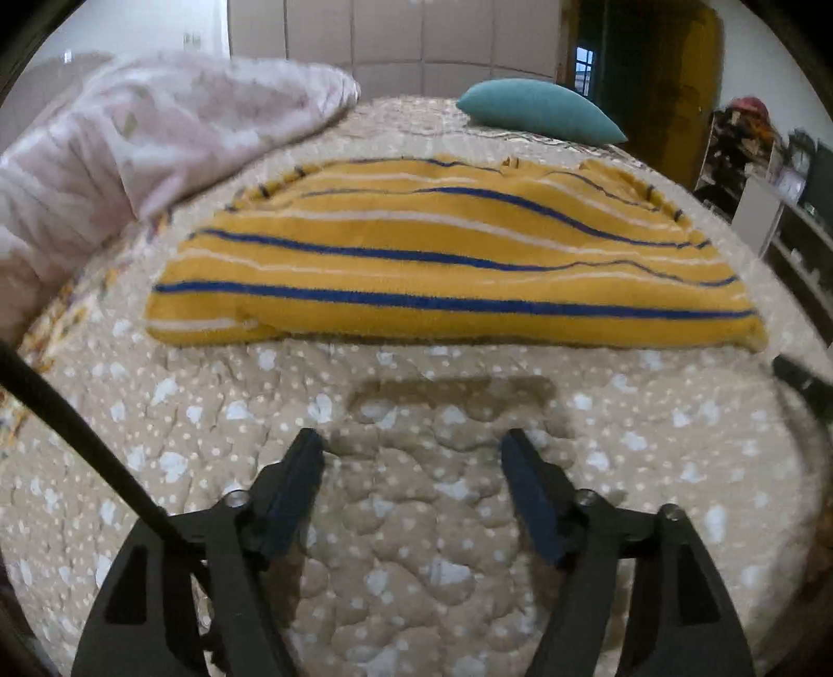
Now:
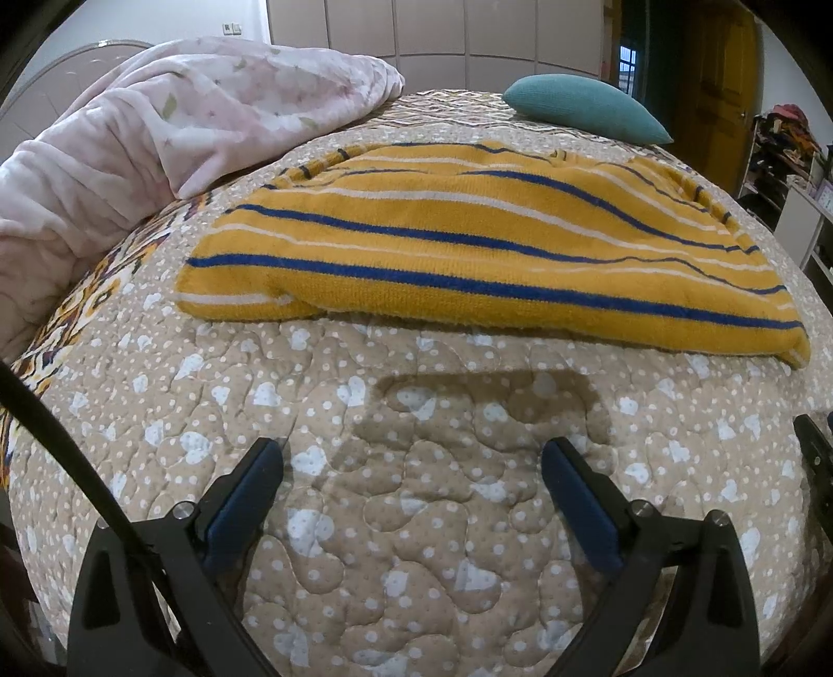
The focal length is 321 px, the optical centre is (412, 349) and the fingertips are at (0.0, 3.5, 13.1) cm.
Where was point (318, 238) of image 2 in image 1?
[280, 262]
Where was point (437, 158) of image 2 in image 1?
[391, 174]
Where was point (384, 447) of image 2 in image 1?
[352, 458]
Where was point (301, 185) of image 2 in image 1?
[261, 207]
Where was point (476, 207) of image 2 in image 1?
[428, 224]
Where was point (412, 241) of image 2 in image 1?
[369, 261]
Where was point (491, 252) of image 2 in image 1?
[444, 268]
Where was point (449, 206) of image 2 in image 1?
[403, 225]
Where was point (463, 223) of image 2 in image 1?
[416, 240]
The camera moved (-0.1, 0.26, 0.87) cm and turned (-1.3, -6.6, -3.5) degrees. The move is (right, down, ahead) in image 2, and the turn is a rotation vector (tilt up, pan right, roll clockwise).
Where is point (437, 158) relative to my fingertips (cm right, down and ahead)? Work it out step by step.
Match in image 1: (391, 174)
Lens distortion: too large to triangulate
Depth by eye ≈ 19.2 cm
Right of the camera ≈ 1.7 cm
Down from the camera ≈ -13.1 cm
Offset = (right, down, depth) - fingertips = (1.7, -13.1, 19.2) - (0.0, 3.5, 13.1) = (1.7, -16.6, 6.1) cm
Between the fingers? no
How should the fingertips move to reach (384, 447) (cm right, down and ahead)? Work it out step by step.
Match in image 1: (352, 458)
Lens distortion: small
Without the rotation = (352, 458) rotated by (1.3, 6.6, 3.5) degrees = (384, 446)
Shift in y = 446 - 447 = -1 px, too small to triangulate
Depth by eye ≈ 10.6 cm
Right of the camera ≈ -1.0 cm
Down from the camera ≈ 3.4 cm
Offset = (right, down, depth) - fingertips = (-1.0, 3.4, 10.6) - (0.0, 3.5, 13.1) = (-1.0, -0.1, -2.5) cm
Between the fingers? yes
